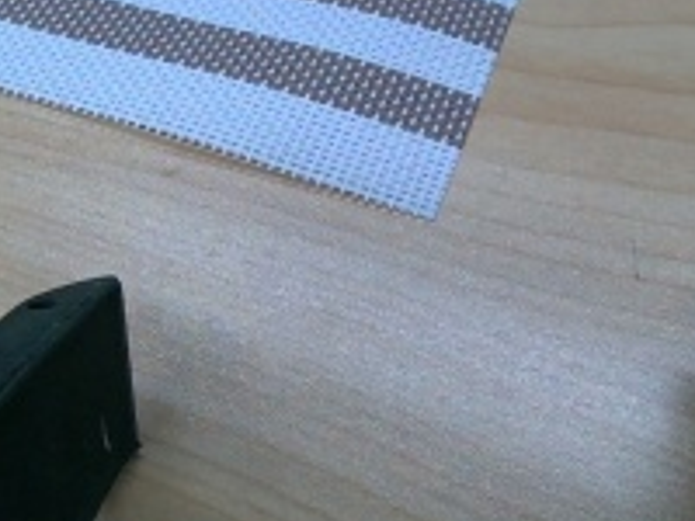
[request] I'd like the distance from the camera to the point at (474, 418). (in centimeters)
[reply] Approximately 10.2 cm
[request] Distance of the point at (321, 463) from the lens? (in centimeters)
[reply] Approximately 10.0 cm
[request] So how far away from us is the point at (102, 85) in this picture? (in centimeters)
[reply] Approximately 13.2 cm
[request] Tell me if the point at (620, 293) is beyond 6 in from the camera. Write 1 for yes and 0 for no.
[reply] 0
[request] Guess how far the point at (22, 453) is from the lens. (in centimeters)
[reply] Approximately 6.6 cm
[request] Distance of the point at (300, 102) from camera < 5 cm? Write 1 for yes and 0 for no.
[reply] 0
